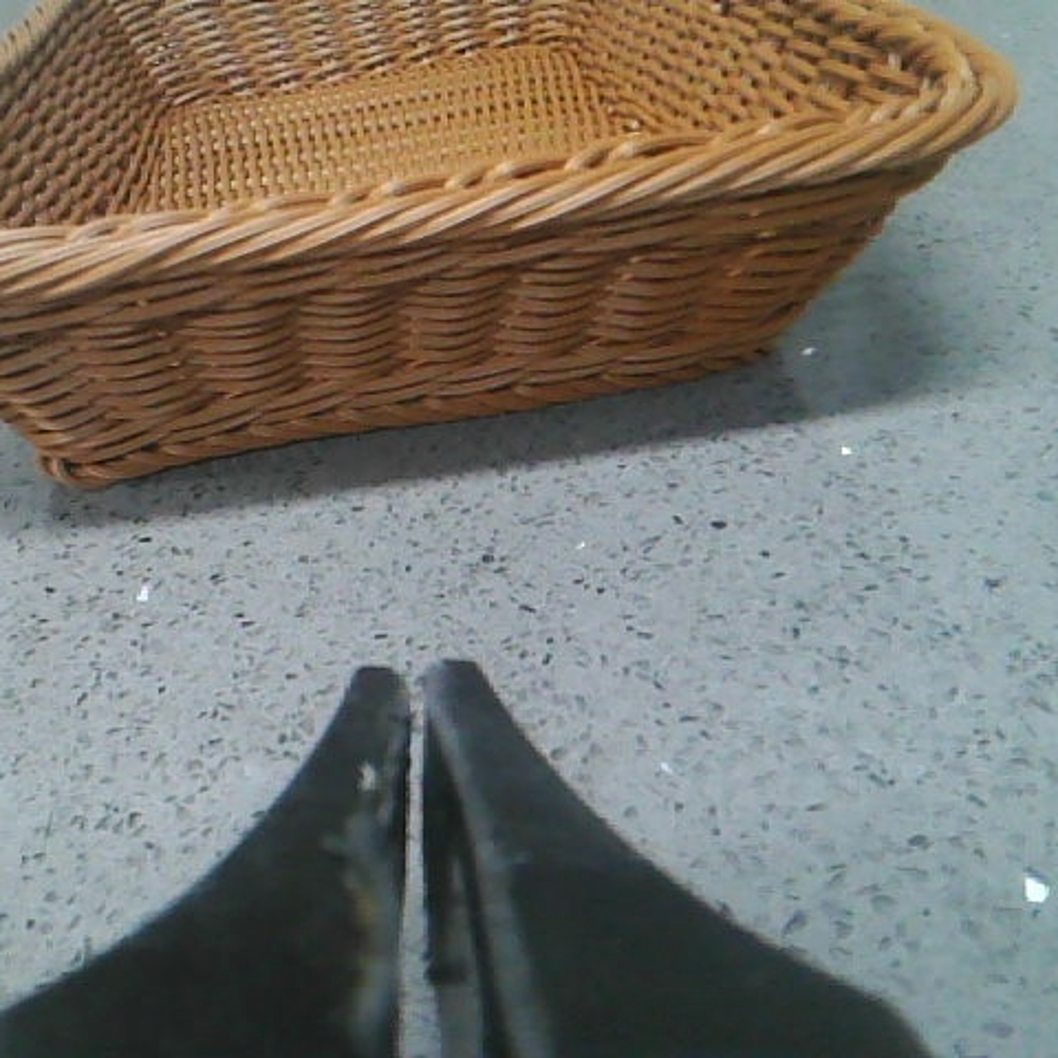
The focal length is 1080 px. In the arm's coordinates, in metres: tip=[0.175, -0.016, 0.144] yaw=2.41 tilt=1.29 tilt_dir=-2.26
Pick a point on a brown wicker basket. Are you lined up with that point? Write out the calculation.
Brown wicker basket: at (360, 287)
Where the gripper would land if it went straight down: (432, 996)
Gap right in the picture ~ -0.008 m
Gap up in the picture ~ 0.111 m
Picture right, in the arm's axes = (cos(yaw), sin(yaw)) = (cos(2.41), sin(2.41)) = (-0.744, 0.668)
Picture up, in the arm's axes = (-sin(yaw), cos(yaw)) = (-0.668, -0.744)
Move = gap right * picture right + gap up * picture up = -0.008 * (-0.744, 0.668) + 0.111 * (-0.668, -0.744) = (-0.068, -0.088) m
Target = tip + move = (0.175, -0.016) + (-0.068, -0.088) = (0.107, -0.104) m
Distance to move = sqrt((-0.068)**2 + (-0.088)**2) = 0.111 m
Lined up (within 0.02 m)? 0.111 >= 0.02, so no
